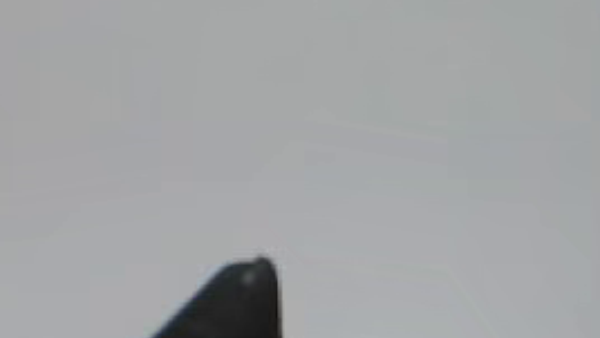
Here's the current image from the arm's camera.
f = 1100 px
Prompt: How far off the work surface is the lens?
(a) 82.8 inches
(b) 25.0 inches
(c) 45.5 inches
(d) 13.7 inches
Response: d

